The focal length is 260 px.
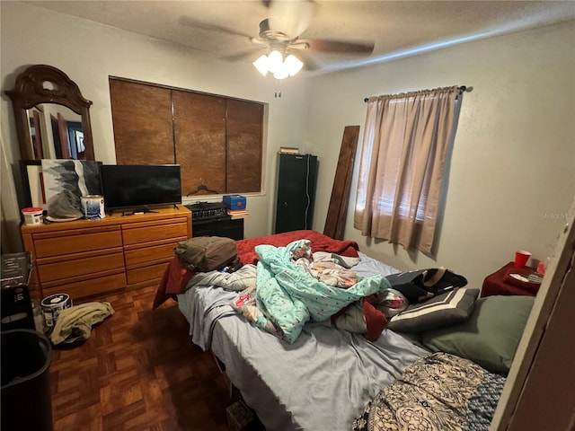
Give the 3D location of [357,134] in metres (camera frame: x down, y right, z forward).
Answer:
(-1.00, 0.85, 3.23)

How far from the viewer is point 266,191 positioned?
3.86 m

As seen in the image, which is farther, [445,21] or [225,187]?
[225,187]

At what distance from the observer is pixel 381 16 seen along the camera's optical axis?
6.14 ft

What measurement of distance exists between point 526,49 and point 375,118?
1.28 metres

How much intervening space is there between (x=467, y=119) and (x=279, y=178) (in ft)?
7.13

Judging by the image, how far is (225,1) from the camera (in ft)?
5.87

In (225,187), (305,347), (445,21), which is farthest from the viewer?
(225,187)

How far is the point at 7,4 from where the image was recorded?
202 cm

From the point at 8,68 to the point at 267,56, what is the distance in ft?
6.83

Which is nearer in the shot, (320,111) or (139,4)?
(139,4)

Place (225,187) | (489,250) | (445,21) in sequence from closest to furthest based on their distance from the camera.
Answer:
(445,21), (489,250), (225,187)

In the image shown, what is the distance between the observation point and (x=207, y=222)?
3.06 meters

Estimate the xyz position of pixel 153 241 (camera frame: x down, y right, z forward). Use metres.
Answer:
(0.26, -1.31, 2.57)

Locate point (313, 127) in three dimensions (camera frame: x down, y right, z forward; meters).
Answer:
(-1.27, 0.37, 3.79)

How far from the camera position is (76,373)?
5.40 feet

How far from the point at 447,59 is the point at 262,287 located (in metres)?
2.56

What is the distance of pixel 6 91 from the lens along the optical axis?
6.85 ft

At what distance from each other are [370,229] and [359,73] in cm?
185

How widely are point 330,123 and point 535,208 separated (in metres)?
2.35

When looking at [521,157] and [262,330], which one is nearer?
[262,330]

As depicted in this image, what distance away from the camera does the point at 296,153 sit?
3658 millimetres

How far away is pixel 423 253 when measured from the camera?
271 centimetres
